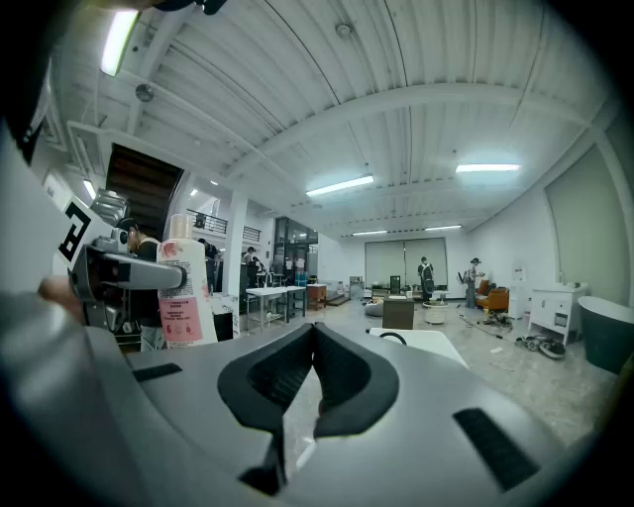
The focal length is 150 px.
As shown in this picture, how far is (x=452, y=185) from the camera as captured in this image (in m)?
2.077

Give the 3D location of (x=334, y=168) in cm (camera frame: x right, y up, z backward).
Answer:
(26.5, 139.8, -233.5)

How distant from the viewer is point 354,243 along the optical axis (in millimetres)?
5765

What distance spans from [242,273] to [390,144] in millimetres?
3351

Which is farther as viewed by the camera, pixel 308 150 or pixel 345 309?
pixel 345 309

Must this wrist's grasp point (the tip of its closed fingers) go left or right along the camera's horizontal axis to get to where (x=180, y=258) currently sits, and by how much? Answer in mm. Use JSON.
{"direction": "left", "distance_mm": 150}

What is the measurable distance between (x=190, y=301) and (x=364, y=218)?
4784 millimetres

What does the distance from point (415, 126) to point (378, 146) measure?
0.557 metres

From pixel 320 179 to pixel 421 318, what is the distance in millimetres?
3943

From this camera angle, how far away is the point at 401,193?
258.1 cm

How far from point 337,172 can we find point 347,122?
1.018 metres

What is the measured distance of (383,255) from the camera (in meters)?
5.345

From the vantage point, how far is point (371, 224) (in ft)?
15.540

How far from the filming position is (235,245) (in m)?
2.387

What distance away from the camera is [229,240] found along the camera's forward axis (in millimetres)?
2345

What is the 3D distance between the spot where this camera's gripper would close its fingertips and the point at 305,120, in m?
2.051

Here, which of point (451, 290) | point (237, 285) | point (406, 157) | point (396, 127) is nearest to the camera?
point (396, 127)

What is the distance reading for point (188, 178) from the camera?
1.840 meters

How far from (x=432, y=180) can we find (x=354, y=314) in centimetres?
364.9

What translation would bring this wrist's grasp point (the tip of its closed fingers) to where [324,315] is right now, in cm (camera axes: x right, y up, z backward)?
(16.4, -165.6, -373.7)

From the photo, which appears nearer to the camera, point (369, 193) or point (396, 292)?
point (369, 193)

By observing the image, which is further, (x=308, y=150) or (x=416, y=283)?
(x=416, y=283)

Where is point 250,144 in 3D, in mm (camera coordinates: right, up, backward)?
(-882, 1390, -1596)

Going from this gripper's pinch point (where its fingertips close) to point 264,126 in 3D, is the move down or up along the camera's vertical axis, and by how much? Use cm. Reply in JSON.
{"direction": "up", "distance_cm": 160.4}

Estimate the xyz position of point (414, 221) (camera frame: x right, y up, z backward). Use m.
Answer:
(2.866, 0.910, -4.001)

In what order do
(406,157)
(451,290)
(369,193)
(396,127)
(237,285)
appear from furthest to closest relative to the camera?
(451,290)
(369,193)
(237,285)
(406,157)
(396,127)

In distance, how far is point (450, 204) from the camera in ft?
9.723
